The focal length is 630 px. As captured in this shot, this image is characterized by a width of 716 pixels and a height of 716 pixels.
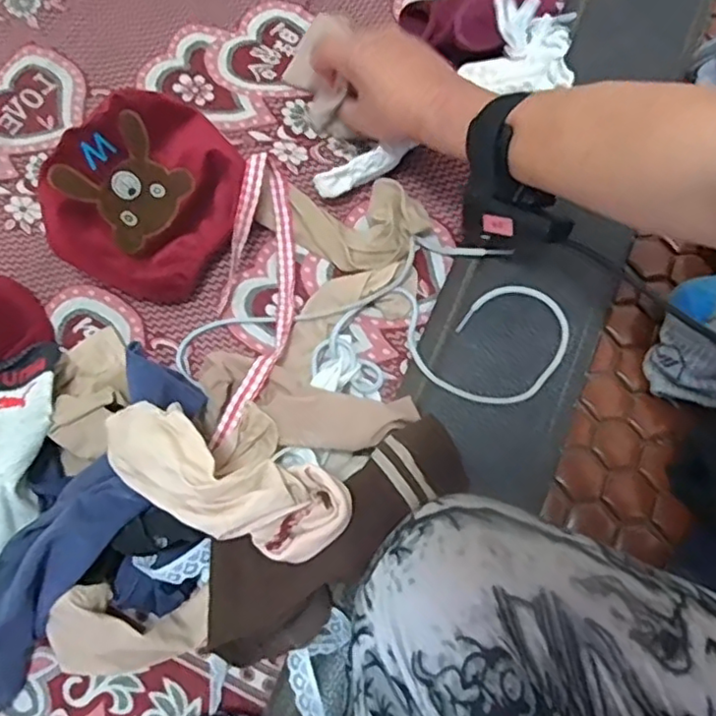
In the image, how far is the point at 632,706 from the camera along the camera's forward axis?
0.283 metres

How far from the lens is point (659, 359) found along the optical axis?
16.59 inches

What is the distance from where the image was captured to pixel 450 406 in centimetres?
43.3

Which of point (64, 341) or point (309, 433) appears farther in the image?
point (64, 341)

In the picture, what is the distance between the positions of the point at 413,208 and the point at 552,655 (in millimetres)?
317

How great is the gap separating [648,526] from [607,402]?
0.085 metres

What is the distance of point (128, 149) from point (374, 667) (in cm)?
39.6

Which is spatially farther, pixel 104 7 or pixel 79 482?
pixel 104 7

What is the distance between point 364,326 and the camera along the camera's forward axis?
47.7cm

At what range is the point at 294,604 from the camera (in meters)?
0.359

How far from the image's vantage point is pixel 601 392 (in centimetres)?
44.1

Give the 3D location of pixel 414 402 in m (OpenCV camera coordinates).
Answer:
(0.038, 0.030, 0.429)

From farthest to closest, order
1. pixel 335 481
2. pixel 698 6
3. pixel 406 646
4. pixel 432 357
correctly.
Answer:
pixel 698 6 > pixel 432 357 > pixel 335 481 > pixel 406 646

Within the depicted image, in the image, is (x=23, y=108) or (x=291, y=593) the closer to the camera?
(x=291, y=593)

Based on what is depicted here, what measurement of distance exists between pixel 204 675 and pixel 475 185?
35.8cm

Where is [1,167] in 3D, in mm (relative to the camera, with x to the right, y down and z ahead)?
(-307, -164, 545)

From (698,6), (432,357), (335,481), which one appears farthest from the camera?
(698,6)

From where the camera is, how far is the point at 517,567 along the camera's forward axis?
0.302 meters

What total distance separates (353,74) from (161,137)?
15.8 centimetres

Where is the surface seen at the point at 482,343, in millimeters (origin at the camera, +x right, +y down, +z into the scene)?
(87, -10, 446)

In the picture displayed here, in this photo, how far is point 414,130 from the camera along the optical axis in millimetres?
444

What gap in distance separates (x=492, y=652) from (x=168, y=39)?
1.862 feet

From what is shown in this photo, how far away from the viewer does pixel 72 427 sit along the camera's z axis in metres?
0.405
